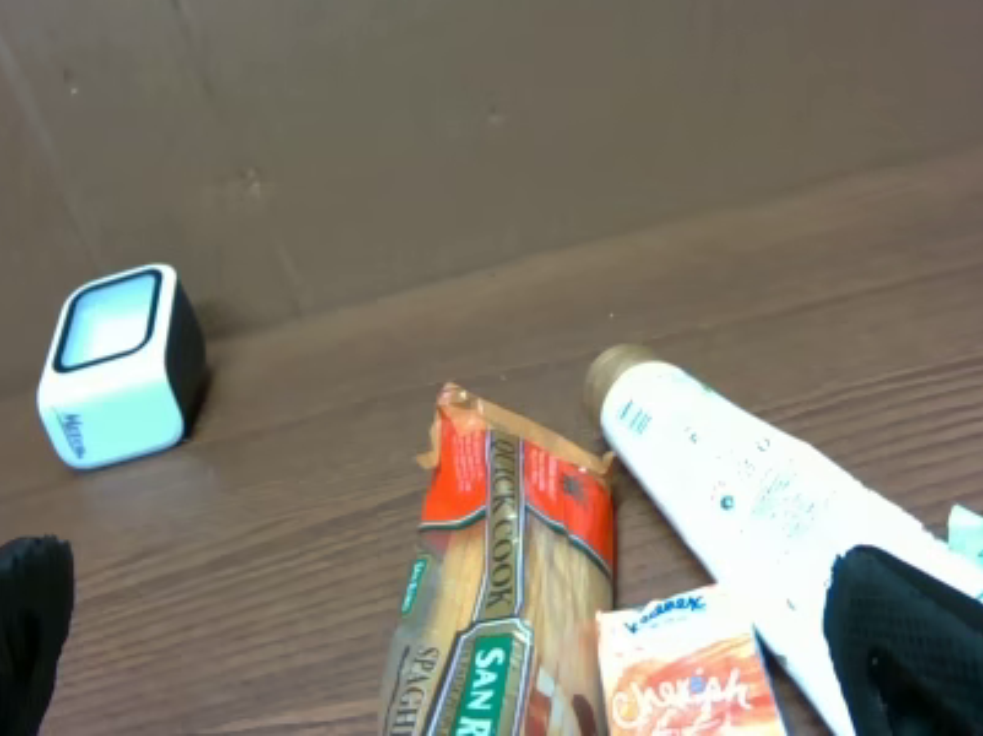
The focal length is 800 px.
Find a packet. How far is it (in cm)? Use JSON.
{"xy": [491, 670], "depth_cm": 23.3}
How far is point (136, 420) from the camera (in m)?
0.521
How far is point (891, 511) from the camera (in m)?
0.261
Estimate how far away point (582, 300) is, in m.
0.553
